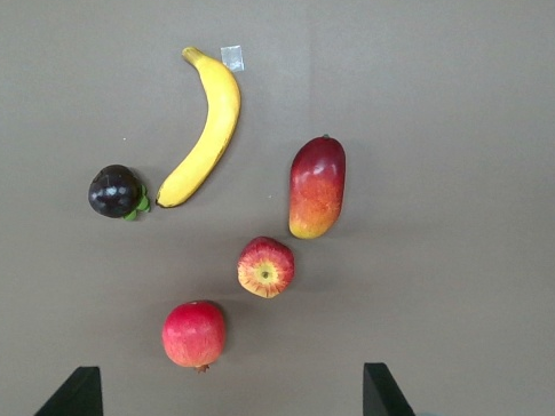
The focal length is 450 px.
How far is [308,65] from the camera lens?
0.526 metres

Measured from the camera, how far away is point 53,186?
0.548m

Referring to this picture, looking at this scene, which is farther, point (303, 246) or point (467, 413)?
point (467, 413)

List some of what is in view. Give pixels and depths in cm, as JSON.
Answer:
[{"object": "pomegranate", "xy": [193, 333], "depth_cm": 51.9}]

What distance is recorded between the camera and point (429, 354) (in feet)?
1.946

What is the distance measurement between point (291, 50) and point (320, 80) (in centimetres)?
4.9

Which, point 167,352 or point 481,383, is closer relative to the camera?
point 167,352

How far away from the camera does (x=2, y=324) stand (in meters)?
0.580

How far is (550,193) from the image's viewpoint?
0.557 metres

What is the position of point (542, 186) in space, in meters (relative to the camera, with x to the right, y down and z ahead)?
(0.328, -0.026, 0.555)

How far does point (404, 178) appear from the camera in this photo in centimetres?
55.2

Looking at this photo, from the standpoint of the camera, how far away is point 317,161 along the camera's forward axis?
0.494 metres

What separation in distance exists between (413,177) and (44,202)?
18.31 inches

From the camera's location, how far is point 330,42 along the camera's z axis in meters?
0.522

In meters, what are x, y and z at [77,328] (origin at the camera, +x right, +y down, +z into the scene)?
(-0.268, 0.162, 0.582)

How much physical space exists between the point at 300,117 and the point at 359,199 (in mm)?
125

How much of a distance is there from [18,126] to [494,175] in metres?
0.590
